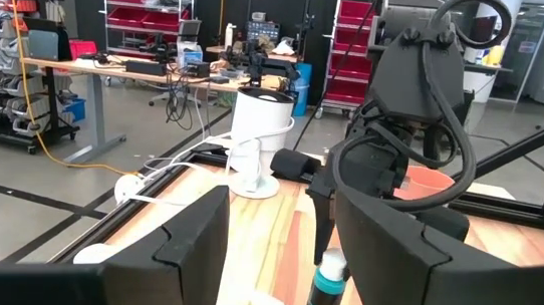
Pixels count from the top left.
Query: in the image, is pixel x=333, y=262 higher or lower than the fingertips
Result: Pixel x=333, y=262 is lower in the image.
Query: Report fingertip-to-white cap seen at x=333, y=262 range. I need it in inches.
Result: About 7.0 inches from the white cap seen at x=333, y=262.
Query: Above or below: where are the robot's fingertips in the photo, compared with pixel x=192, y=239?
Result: The robot's fingertips appear above pixel x=192, y=239 in the photo.
